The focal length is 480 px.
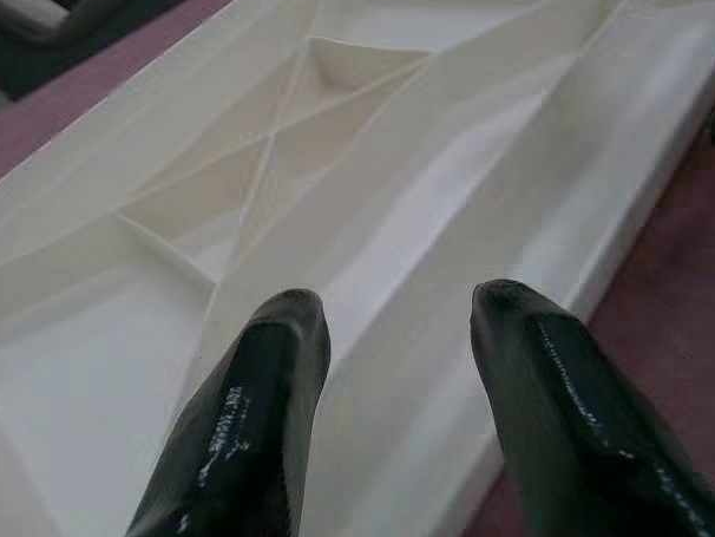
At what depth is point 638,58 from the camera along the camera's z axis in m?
0.191

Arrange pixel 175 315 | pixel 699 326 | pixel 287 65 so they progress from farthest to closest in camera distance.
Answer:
pixel 287 65 → pixel 175 315 → pixel 699 326

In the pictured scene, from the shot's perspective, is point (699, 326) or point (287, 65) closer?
point (699, 326)

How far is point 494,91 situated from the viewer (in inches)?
8.18

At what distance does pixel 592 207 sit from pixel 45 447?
20.9 centimetres

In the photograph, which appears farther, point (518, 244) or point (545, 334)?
point (518, 244)

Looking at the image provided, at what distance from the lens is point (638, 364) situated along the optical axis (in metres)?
0.133

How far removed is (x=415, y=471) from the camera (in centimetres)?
12.4

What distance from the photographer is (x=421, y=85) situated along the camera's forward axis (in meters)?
0.210

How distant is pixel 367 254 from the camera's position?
0.175 m

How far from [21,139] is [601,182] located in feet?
1.237

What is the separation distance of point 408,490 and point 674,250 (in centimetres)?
10.9

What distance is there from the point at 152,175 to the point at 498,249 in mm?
166

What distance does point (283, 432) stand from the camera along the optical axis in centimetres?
6.1

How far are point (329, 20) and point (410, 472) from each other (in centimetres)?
26.4

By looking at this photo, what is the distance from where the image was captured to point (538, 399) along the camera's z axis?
66mm

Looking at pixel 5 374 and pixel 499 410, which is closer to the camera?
pixel 499 410

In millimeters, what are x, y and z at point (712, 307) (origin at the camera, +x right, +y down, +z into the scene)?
(101, 11, 136)

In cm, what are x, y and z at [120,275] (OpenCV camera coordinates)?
(-10.6, 0.3, 21.6)

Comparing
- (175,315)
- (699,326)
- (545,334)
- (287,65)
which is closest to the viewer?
(545,334)

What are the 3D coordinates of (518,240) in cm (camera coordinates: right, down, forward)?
(5.4, -1.0, 16.0)

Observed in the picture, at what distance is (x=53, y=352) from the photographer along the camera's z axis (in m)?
0.201

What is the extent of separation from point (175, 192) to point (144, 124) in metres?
0.047
